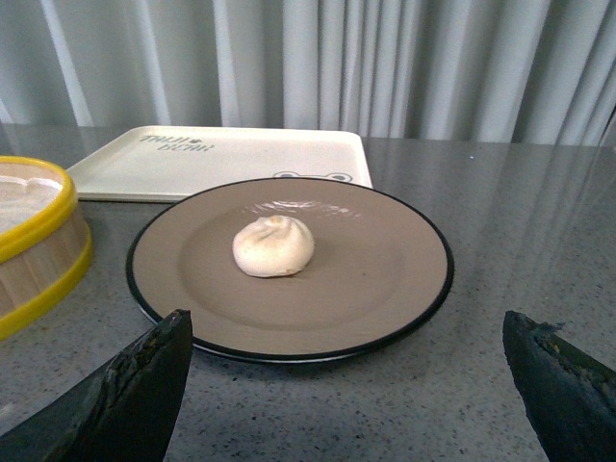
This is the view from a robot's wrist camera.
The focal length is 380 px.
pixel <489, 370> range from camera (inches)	9.3
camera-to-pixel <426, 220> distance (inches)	11.8
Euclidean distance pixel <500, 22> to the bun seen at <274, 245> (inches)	22.4
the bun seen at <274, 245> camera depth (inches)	10.3
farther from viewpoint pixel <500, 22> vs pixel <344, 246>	pixel <500, 22>
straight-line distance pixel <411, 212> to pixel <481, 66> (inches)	18.0
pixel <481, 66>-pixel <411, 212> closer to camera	pixel <411, 212>
